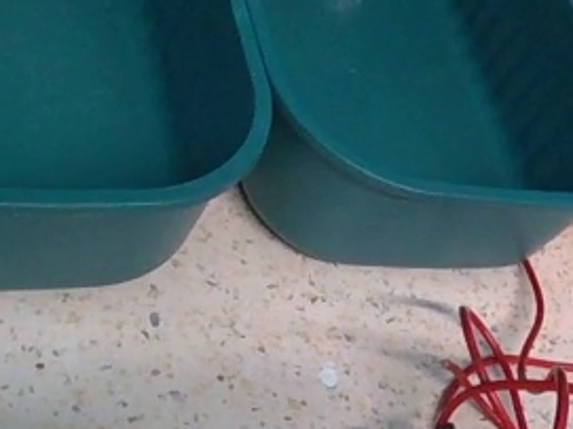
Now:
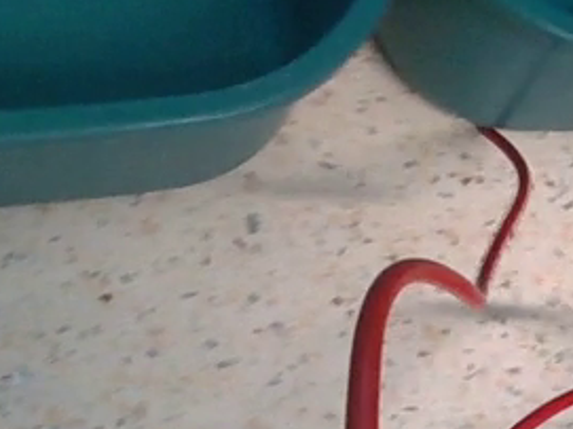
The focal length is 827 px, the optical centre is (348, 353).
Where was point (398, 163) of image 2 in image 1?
[263, 285]
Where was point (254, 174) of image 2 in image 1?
[155, 286]
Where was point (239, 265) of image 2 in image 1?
[145, 348]
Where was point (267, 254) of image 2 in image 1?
[166, 342]
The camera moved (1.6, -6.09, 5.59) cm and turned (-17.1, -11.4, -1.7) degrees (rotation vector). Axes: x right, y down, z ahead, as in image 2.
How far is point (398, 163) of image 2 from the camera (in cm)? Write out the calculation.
Match in image 1: (263, 285)
Lens distortion: small
Corrected for the turn = (263, 285) rotated by (17.1, 11.4, 1.7) degrees = (435, 21)
Shift in y = 21 - 163 = -142 px
Pixels from centre = 21 - 353 = -332 px
Depth = (focal length * move down - pixels from centre * move ahead) / shift = (827 * (-6.09) - (-332) * 5.59) / (-142) = (-5036.43 - (-1855.88)) / (-142) = -3180.55 / (-142) = 22.4 cm
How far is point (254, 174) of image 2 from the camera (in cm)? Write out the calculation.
Match in image 1: (155, 286)
Lens distortion: small
Corrected for the turn = (155, 286) rotated by (17.1, 11.4, 1.7) degrees = (322, 24)
Shift in y = 24 - 174 = -150 px
Pixels from centre = 24 - 353 = -329 px
Depth = (focal length * move down - pixels from centre * move ahead) / shift = (827 * (-6.09) - (-329) * 5.59) / (-150) = (-5036.43 - (-1839.11)) / (-150) = -3197.32 / (-150) = 21.3 cm
